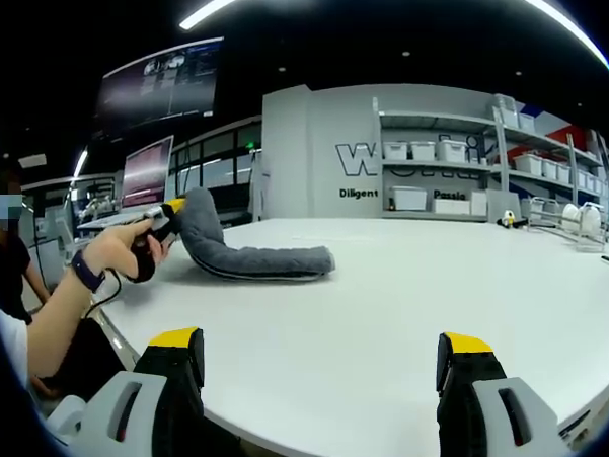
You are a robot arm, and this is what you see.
At what distance from the camera does the spot at 173,155 appear? 14.2 ft.
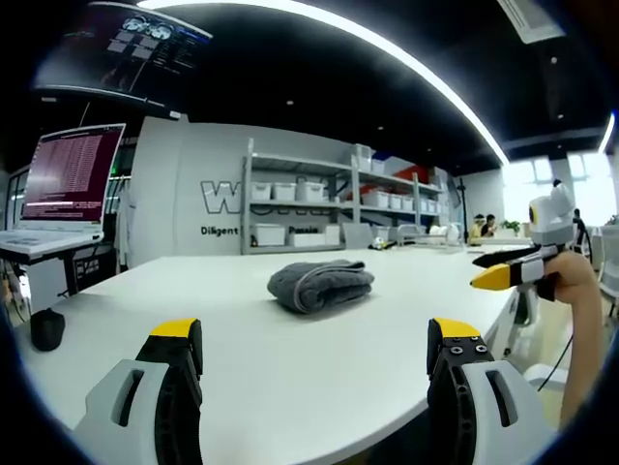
At what distance from the camera does the spot at 312,353 appear? 0.7 ft.
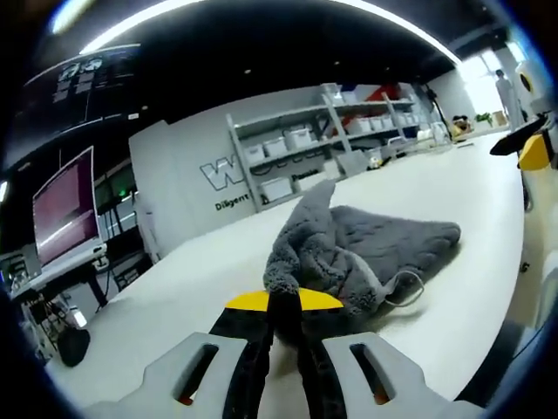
At what distance from the camera does the spot at 234,101 appear? 9.1 ft.
